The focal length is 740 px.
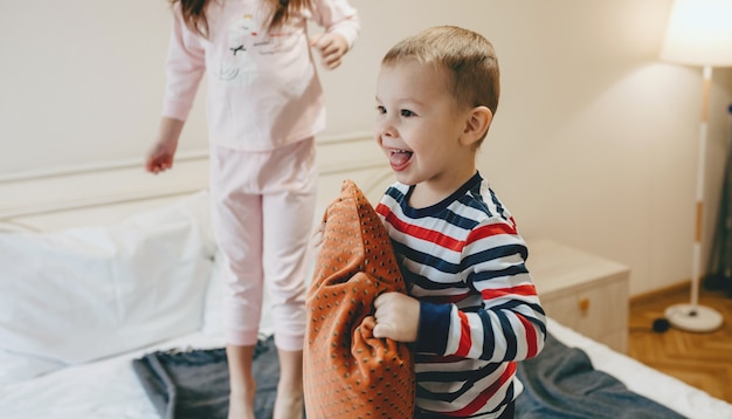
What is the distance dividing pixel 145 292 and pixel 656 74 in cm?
221

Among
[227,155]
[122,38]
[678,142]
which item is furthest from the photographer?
[678,142]

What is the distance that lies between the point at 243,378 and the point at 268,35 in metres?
0.68

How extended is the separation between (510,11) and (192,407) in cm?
174

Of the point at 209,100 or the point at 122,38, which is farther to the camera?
the point at 122,38

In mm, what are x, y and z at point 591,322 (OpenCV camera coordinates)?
(776, 389, 2547)

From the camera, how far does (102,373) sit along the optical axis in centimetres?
181

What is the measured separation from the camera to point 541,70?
2734mm

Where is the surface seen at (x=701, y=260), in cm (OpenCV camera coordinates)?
(157, 24, 346)

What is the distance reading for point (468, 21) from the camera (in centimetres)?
253

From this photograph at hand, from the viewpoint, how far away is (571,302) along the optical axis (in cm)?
246

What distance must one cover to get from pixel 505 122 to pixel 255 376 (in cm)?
139

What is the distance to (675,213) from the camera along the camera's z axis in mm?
3287

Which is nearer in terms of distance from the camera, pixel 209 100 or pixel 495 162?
pixel 209 100

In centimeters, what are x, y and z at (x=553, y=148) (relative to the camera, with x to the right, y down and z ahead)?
(72, -24, 284)

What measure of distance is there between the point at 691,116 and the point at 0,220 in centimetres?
271

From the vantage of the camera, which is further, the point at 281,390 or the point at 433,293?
the point at 281,390

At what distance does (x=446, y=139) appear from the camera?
2.95ft

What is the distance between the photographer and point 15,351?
182 cm

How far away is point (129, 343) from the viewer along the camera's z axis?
76.4 inches

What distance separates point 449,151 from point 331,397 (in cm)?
33

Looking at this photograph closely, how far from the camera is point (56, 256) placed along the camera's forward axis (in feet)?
6.15

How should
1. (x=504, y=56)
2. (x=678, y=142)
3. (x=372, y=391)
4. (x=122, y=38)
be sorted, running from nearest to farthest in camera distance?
(x=372, y=391) < (x=122, y=38) < (x=504, y=56) < (x=678, y=142)
